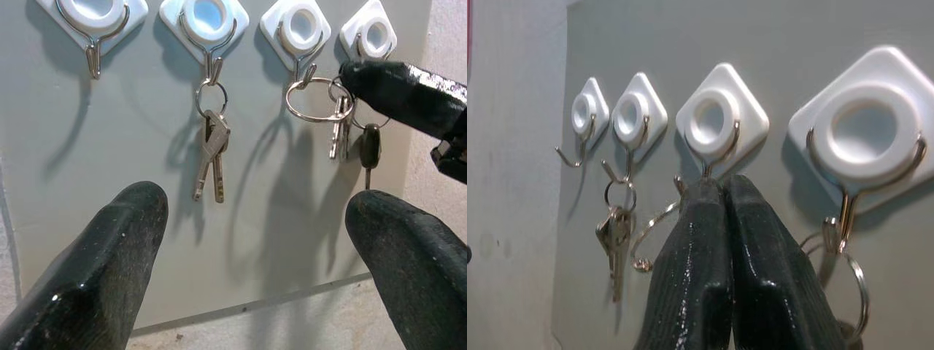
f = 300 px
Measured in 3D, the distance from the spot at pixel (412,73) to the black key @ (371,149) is 6 cm.
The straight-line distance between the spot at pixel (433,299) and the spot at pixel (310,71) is 17 cm.
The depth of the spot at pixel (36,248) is 16 cm.
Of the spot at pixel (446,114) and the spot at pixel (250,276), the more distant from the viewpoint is the spot at pixel (250,276).
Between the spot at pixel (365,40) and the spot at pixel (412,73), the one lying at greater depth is the spot at pixel (365,40).
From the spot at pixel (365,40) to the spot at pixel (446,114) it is 8 cm.
